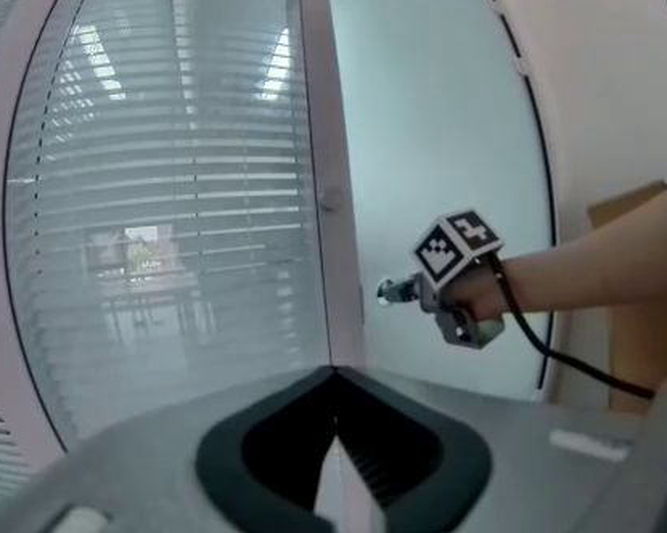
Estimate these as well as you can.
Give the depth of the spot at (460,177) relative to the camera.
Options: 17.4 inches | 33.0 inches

17.4 inches

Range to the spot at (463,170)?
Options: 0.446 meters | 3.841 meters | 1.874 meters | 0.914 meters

0.446 meters

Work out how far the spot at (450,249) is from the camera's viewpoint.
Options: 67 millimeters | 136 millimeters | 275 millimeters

275 millimeters

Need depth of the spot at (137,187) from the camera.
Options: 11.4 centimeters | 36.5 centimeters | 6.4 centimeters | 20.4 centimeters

20.4 centimeters

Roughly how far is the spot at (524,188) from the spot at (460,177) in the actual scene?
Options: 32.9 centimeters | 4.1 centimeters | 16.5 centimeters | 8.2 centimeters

32.9 centimeters

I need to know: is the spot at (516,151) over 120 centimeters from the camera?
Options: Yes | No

No

